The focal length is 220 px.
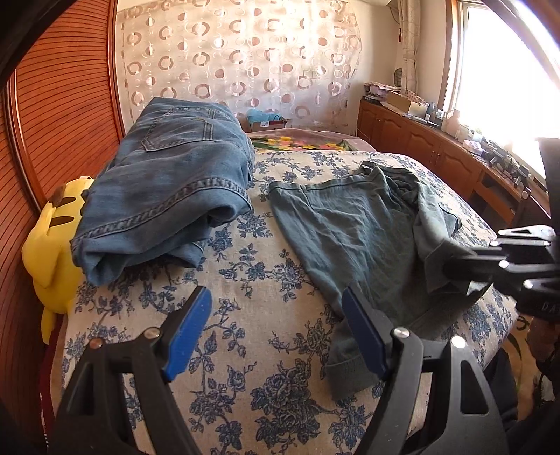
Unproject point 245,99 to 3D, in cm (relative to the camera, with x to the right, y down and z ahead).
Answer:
(-31.1, -125.2, 172.9)

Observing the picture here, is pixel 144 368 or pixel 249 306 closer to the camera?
pixel 144 368

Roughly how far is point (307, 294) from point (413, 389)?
15.0 centimetres

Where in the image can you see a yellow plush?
(52, 245)

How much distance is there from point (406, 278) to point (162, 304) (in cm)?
24.1

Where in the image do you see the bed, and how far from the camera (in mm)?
(244, 315), 173 mm

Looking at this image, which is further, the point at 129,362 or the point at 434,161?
the point at 434,161

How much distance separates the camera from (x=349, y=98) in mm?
1843

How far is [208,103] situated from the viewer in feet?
0.951

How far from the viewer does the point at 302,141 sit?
1.266 metres

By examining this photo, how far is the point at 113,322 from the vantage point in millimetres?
148

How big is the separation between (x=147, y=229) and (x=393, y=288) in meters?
0.225

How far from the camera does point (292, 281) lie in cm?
19.8

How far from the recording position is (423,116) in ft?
4.426

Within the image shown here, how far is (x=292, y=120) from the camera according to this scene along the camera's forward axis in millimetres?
1938

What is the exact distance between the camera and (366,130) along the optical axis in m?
1.930

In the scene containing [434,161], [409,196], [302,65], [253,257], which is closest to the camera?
[253,257]

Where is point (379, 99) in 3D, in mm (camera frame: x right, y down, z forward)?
(1005, -1323, 1665)

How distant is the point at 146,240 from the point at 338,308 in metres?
0.169
